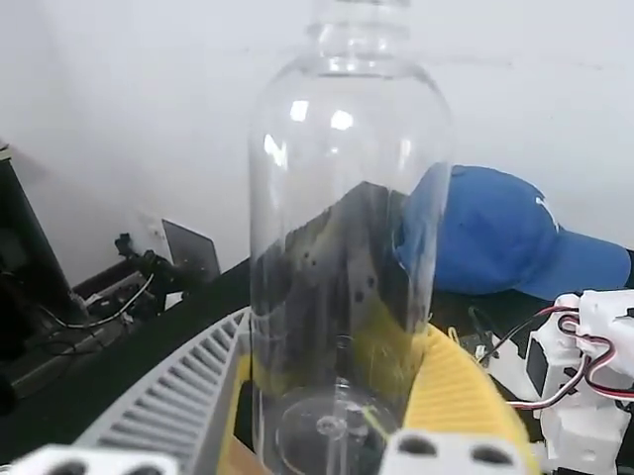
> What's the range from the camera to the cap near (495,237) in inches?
18.6 inches.
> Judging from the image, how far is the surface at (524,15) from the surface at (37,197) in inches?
57.5 inches.
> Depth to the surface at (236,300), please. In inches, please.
22.1 inches.
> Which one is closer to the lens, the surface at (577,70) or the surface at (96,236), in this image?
The surface at (577,70).
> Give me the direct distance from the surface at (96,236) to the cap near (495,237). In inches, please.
56.6 inches.
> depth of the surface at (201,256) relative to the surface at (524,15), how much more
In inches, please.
30.8 inches.
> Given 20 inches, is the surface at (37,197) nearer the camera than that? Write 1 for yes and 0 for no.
0
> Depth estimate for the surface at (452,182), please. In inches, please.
19.6 inches.
